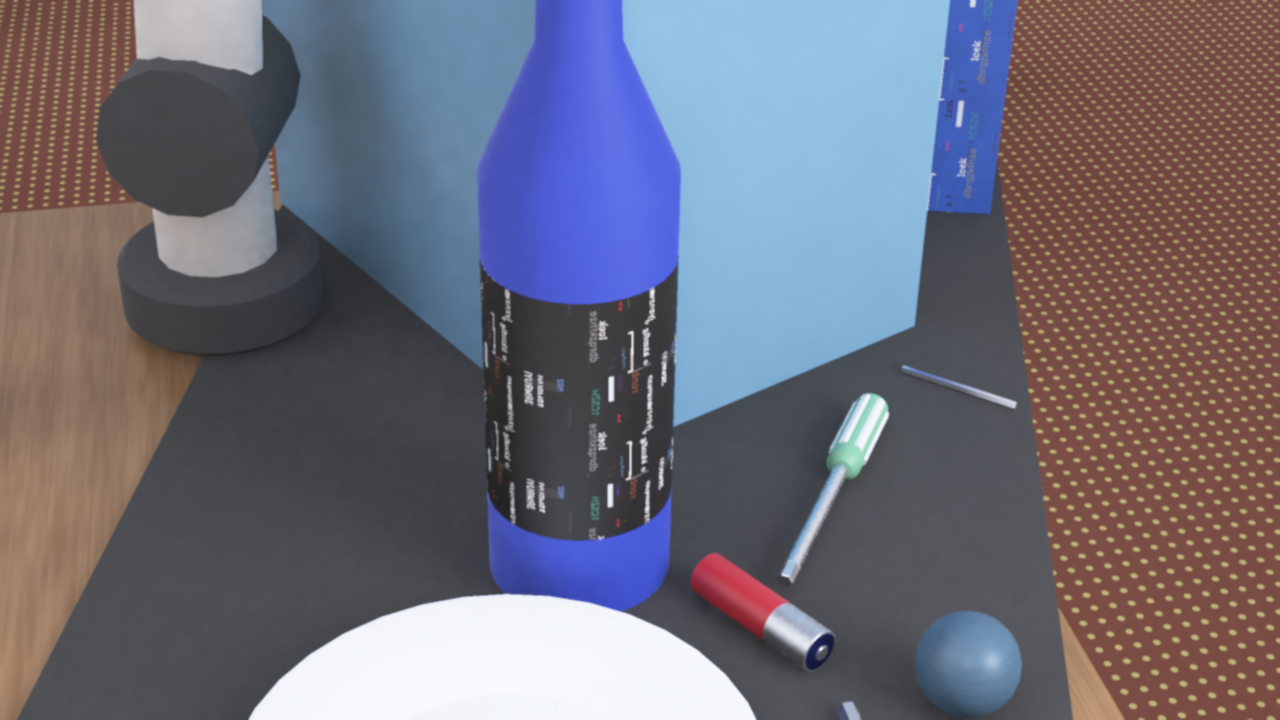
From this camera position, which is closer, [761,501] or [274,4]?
[761,501]

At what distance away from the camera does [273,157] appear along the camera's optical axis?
2878mm

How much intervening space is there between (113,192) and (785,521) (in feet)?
6.939

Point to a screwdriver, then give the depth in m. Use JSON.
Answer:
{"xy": [841, 468], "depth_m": 0.866}

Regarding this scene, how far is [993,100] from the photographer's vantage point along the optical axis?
1051mm

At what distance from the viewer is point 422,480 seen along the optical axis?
0.873 metres

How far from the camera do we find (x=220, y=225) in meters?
0.937

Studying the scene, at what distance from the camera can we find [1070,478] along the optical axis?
2.240 meters

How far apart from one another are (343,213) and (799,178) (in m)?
0.267

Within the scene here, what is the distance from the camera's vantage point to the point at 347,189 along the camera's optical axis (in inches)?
39.78

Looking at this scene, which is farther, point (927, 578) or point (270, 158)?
point (270, 158)

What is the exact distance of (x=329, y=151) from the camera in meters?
1.014

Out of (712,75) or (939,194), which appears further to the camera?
(939,194)

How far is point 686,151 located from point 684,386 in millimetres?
122

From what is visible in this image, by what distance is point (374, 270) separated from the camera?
1.015m

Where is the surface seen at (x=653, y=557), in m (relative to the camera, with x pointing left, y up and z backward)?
(-0.006, -0.081, -0.799)

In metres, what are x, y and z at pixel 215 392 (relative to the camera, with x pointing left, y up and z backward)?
(0.202, -0.015, -0.929)

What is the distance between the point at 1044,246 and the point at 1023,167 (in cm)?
23.6
